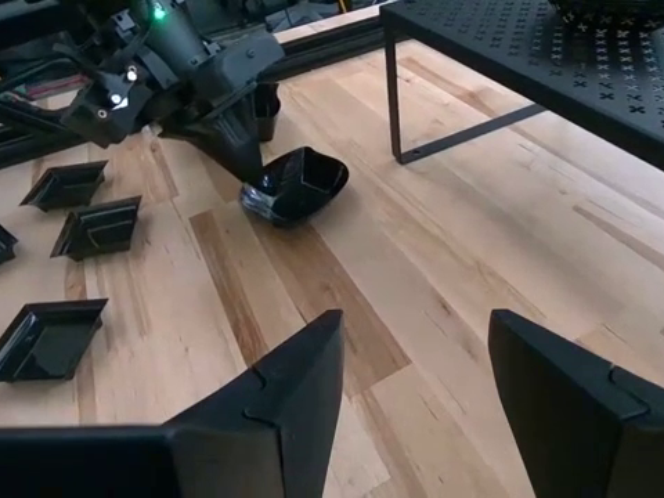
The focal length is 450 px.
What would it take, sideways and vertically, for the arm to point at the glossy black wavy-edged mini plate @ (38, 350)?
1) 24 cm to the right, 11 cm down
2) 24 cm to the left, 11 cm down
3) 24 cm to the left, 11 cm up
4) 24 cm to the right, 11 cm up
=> 2
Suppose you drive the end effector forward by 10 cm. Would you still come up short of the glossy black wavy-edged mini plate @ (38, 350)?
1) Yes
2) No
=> 1
